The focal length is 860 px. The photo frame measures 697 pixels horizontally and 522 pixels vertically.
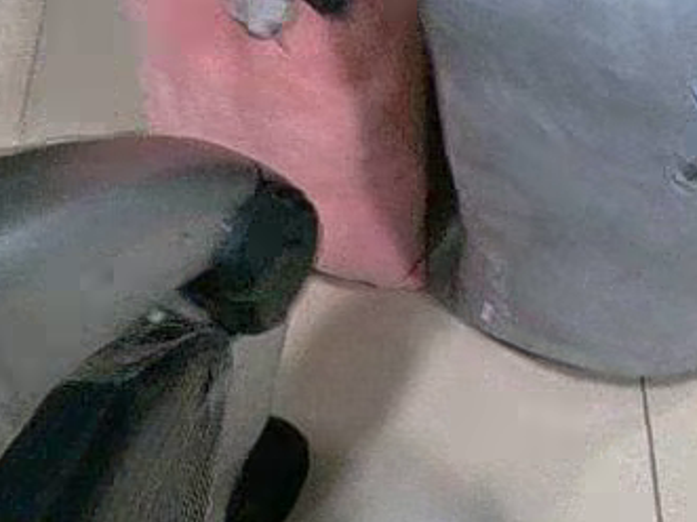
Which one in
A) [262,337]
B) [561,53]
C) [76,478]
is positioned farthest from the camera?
[262,337]

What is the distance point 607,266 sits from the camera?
0.524 meters

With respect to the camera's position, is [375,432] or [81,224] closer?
[81,224]

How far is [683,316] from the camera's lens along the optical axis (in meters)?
0.566

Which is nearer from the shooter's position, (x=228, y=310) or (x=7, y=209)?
(x=7, y=209)

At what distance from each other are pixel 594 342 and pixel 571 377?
0.064m

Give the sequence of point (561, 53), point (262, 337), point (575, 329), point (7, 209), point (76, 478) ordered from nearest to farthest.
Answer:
1. point (76, 478)
2. point (7, 209)
3. point (561, 53)
4. point (262, 337)
5. point (575, 329)

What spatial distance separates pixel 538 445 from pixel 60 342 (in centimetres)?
42.5

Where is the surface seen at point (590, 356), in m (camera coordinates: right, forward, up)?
(0.184, 0.638, -0.074)

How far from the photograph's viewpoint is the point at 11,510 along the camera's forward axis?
6.7cm

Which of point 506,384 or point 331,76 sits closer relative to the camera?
point 331,76

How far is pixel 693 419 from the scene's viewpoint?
2.096 feet

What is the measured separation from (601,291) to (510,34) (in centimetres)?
21.5

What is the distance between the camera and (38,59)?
35.27 inches

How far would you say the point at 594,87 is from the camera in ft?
1.338

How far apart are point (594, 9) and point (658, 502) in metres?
0.400

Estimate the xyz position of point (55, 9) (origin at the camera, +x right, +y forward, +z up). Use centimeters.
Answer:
(-29.6, 91.9, 25.6)

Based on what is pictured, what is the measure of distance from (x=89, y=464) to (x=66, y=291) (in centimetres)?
27.5

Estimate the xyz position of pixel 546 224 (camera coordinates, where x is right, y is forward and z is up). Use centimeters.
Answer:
(12.0, 51.1, 2.2)

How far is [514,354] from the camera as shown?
27.21 inches

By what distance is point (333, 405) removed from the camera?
2.299 ft

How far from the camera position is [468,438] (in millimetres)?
671

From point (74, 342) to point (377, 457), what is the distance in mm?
377
